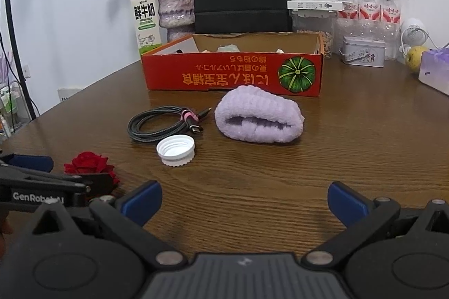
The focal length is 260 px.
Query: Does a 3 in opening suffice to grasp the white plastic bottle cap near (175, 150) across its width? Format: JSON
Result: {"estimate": true}
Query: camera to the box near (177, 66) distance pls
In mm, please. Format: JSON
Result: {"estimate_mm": 435}
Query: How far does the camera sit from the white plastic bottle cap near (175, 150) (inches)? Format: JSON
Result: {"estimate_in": 10.2}
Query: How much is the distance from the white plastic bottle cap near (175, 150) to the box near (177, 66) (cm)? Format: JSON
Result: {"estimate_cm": 22.4}
